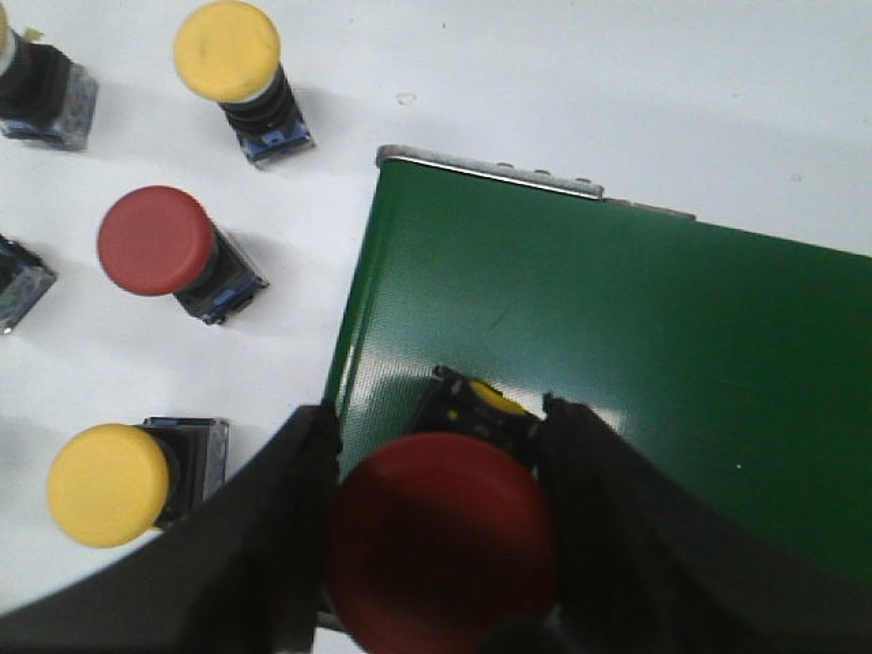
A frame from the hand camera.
(1) Does the red button at pixel (156,241) surpass 2 cm in width? (Y/N)
Solution: Y
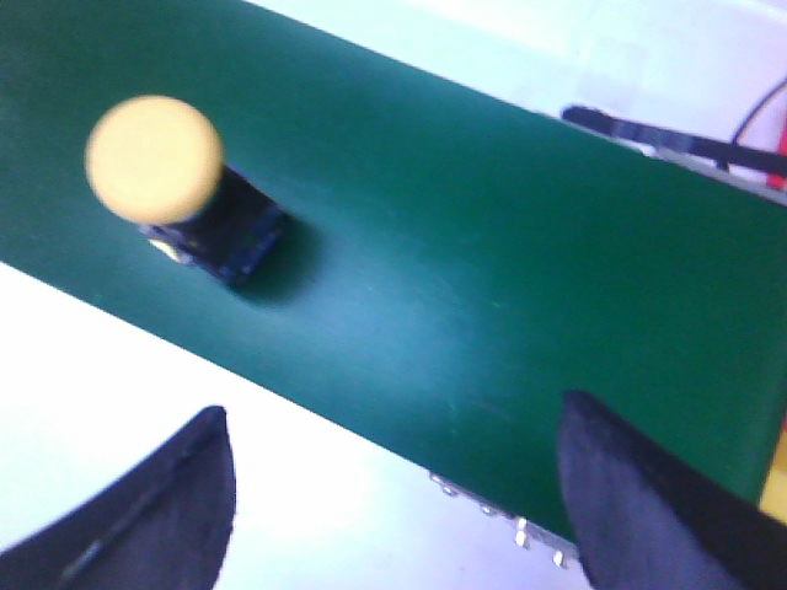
(2) Does the yellow button at pixel (154,156) surpass 2.4 cm in width? (Y/N)
Solution: Y
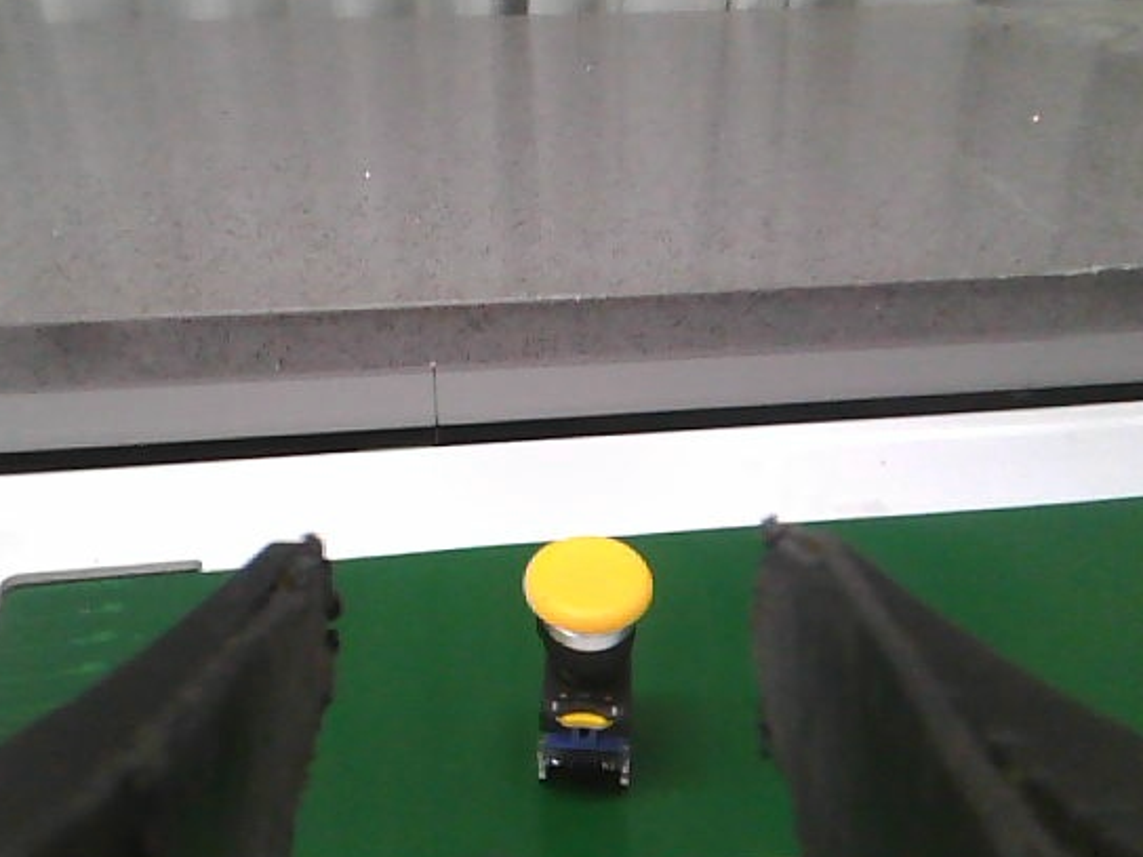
(3) Does the yellow-capped button at pixel (588,584) surpass 7 cm in width? (Y/N)
Solution: N
